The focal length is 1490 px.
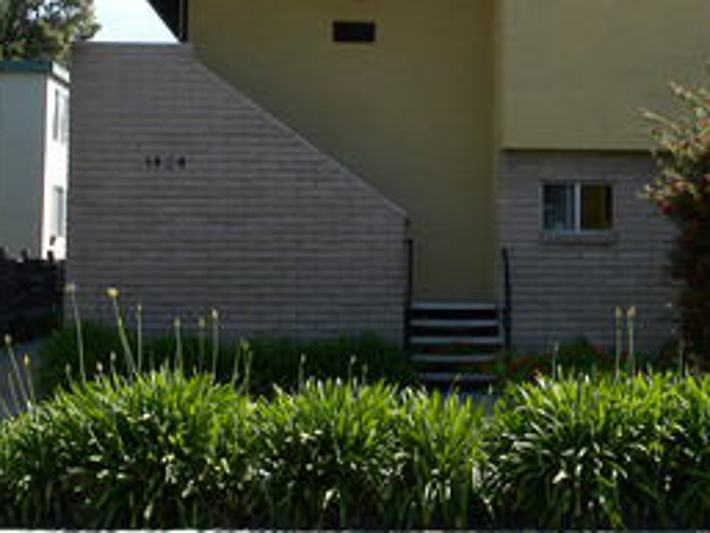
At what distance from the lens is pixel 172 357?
15647mm

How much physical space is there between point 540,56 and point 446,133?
227 cm

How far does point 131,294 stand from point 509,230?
14.4 feet

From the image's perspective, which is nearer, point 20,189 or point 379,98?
point 379,98

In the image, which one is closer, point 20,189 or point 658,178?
point 658,178

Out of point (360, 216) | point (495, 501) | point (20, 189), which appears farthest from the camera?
point (20, 189)

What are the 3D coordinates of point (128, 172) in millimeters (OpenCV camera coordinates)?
(-2509, -1062, 17036)

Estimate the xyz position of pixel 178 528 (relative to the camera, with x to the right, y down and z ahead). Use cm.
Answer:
(-110, 166, 983)

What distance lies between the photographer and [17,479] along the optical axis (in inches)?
399

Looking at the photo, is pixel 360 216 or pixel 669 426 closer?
pixel 669 426

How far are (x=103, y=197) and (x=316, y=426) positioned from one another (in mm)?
7632

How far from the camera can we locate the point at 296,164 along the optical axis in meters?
16.9

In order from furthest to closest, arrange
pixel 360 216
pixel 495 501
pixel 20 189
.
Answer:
pixel 20 189, pixel 360 216, pixel 495 501

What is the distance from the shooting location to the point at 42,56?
2326 inches

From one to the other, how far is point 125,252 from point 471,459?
7.87 metres

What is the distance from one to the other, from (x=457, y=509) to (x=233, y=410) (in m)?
1.66

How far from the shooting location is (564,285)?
17.5 m

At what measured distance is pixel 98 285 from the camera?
1717cm

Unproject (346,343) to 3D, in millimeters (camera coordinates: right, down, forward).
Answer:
(-75, 810, 15984)

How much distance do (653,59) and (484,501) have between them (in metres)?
9.12

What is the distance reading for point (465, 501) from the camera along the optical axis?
9821mm

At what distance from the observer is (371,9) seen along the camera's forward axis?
19567 millimetres

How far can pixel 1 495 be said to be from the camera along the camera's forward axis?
10205mm
